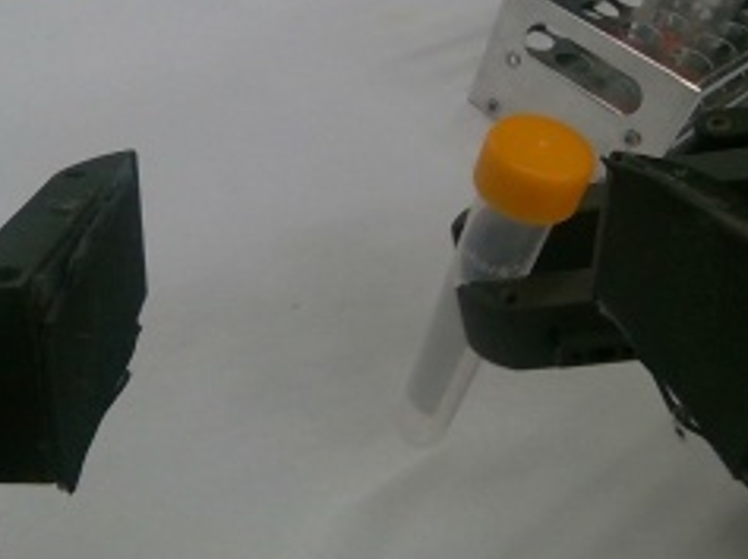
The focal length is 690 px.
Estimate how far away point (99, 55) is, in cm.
36.8
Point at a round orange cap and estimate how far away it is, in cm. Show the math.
Position in the image: (534, 162)
Edges: (484, 149), (584, 189)
Size in the image = √((584 − 484)² + (189 − 149)²) = 108 px
Physical size ≈ 2.0 cm
Distance = focal length × physical size / size in the image = 690 × 2.0 / 108 = 12.8 cm
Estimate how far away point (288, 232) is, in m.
0.296
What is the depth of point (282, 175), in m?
0.320
